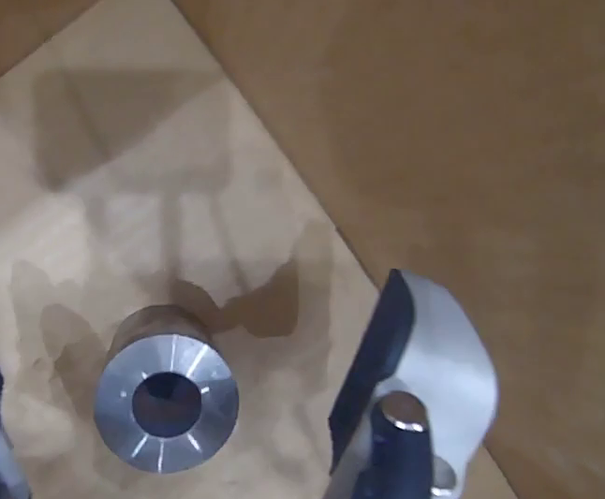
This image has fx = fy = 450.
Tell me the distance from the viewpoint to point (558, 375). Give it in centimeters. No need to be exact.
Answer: 12
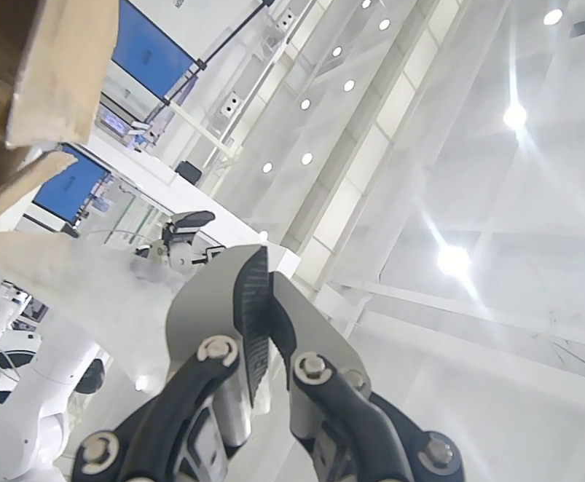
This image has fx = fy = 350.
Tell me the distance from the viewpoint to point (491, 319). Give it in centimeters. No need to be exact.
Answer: 475
